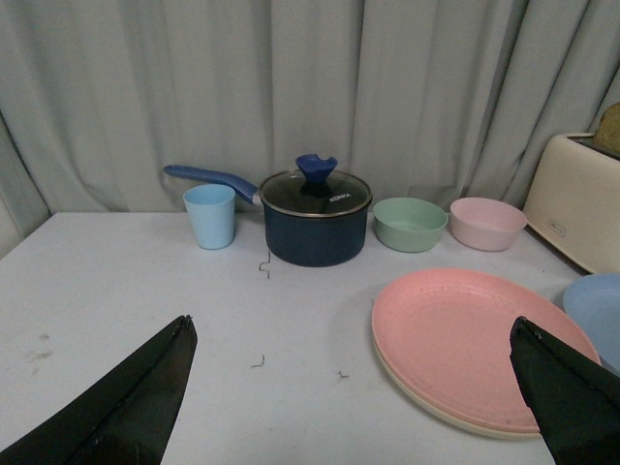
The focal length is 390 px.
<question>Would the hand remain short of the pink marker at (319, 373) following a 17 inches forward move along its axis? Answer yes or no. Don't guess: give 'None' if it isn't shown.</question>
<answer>None</answer>
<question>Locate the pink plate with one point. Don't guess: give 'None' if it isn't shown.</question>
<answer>(480, 334)</answer>
